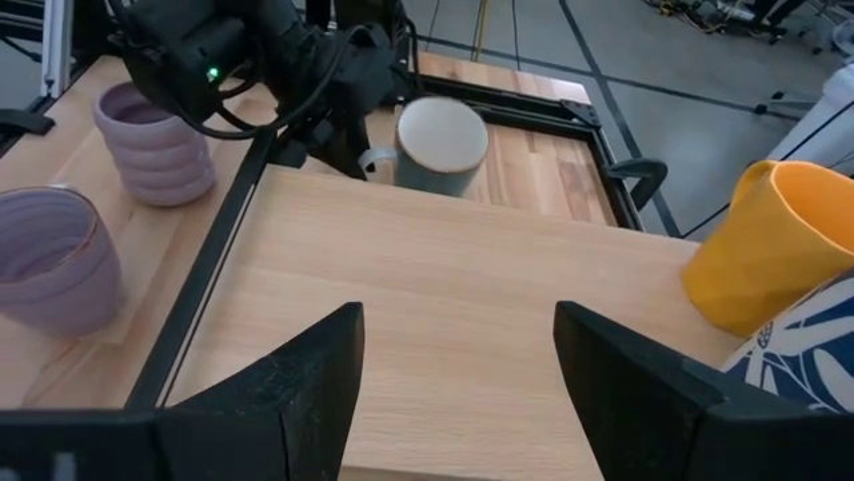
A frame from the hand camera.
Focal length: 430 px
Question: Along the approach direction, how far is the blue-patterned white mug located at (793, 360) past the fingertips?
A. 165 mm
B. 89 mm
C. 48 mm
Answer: B.

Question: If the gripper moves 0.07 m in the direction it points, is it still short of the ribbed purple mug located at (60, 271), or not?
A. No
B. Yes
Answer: B.

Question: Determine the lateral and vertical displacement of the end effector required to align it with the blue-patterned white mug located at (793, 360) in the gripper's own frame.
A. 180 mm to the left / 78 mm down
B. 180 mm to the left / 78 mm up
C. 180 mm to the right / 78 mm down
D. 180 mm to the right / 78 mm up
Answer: C.

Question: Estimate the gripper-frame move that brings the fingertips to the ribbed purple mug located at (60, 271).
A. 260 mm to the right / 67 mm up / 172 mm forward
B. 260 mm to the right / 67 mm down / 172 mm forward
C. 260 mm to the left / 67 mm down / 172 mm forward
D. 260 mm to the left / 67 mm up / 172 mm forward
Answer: C.

